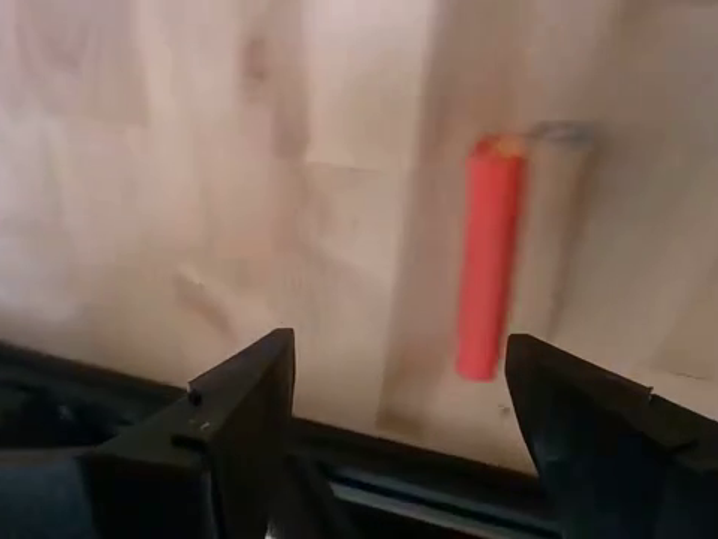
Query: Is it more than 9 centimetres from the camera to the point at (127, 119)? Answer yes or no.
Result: Yes.
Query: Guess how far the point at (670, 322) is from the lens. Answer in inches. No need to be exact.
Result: ~6 inches.
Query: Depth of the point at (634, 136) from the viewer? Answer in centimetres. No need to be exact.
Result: ~14 centimetres.
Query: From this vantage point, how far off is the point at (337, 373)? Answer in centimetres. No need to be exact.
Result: ~21 centimetres.
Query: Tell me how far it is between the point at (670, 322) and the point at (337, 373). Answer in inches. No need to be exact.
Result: ~5 inches.
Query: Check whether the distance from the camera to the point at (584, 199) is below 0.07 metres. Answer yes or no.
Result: No.
